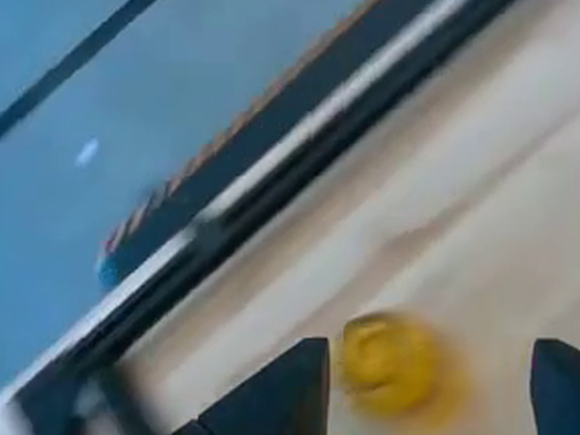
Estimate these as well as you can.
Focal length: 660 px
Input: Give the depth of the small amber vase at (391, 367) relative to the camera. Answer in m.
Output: 0.316 metres
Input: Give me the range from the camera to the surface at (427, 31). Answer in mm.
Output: 468 millimetres
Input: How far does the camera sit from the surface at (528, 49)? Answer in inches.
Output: 17.6 inches
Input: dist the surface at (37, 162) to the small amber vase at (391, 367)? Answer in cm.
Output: 170.2 centimetres
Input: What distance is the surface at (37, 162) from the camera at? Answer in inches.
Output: 72.8 inches
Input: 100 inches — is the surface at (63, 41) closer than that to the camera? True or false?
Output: true
